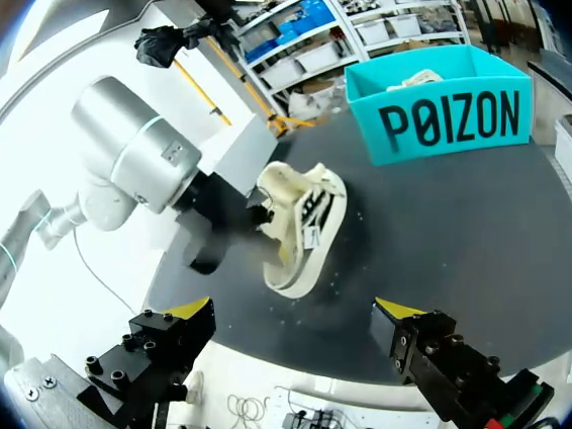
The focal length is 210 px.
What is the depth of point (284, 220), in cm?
35.7
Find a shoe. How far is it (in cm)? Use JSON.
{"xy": [298, 232], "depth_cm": 32.3}
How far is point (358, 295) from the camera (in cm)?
29.0
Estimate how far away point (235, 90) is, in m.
1.936
